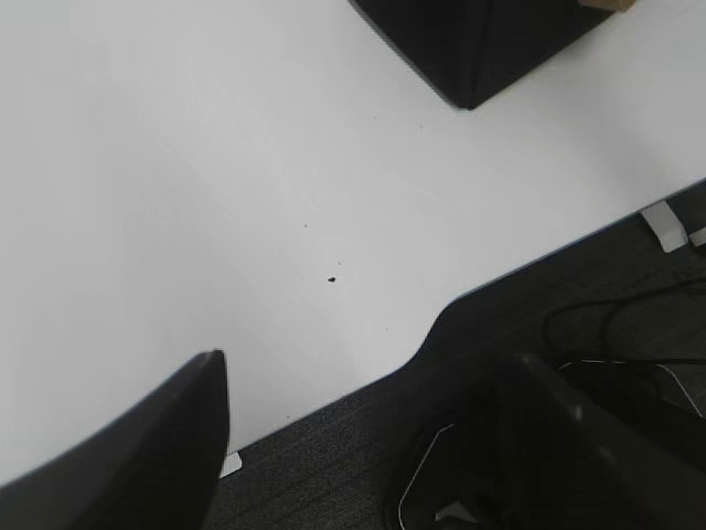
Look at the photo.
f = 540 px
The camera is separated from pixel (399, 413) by 42.3 in.
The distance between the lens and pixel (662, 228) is 45.8 in.
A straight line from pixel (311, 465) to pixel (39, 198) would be 31.9 in long.
